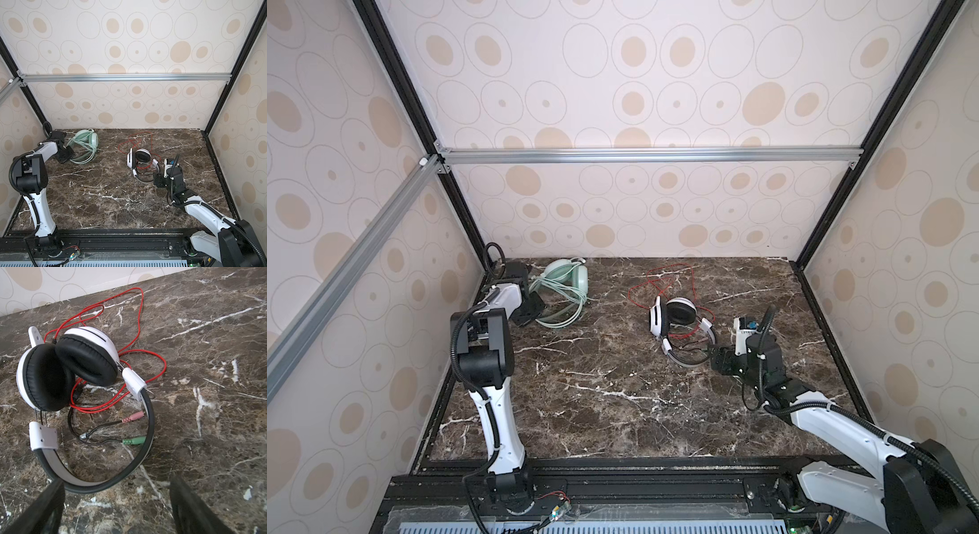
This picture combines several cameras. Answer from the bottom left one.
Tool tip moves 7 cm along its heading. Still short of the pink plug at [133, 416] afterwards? Yes.
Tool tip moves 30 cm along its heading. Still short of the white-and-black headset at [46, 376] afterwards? No.
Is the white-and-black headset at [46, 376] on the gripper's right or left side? left
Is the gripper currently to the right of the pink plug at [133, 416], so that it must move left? No.
